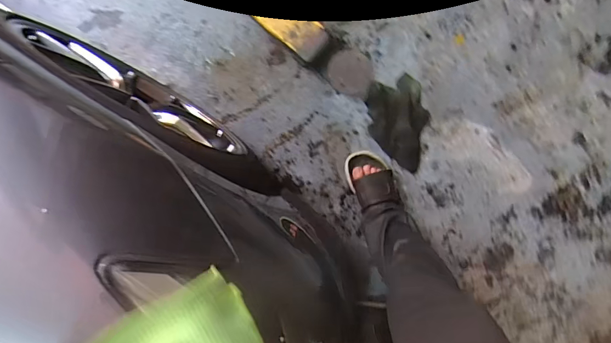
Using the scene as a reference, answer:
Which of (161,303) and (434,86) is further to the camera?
(434,86)

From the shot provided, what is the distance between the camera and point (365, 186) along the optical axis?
3.421 ft

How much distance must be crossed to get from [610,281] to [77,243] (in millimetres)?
1226

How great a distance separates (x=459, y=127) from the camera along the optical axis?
1053 millimetres

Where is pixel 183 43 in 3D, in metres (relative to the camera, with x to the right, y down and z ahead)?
(-0.338, -0.355, 1.100)

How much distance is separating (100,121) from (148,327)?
34.5 cm

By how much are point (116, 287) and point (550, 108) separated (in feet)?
3.53

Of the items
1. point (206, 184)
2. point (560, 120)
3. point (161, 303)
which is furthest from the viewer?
point (560, 120)

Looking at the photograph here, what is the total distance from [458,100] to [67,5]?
3.635 feet

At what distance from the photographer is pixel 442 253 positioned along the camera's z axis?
3.539ft

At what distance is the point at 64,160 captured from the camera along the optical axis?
1.931 ft

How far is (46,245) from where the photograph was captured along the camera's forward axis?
57.9 cm

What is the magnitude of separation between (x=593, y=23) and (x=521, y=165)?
395 millimetres

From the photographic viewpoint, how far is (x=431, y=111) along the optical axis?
3.518 feet

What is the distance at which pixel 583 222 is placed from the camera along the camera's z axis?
3.382 ft

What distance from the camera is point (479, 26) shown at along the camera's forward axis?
1040mm

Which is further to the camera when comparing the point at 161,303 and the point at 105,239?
the point at 105,239

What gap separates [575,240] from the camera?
103.5 centimetres

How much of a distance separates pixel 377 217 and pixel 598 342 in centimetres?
69.2

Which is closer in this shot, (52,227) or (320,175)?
(52,227)

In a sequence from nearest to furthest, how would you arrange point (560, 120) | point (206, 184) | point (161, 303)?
point (161, 303) → point (206, 184) → point (560, 120)

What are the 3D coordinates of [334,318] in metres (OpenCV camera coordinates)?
(0.048, 0.242, 0.654)

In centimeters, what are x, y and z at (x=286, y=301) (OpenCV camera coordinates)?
(-2.9, 19.3, 59.0)
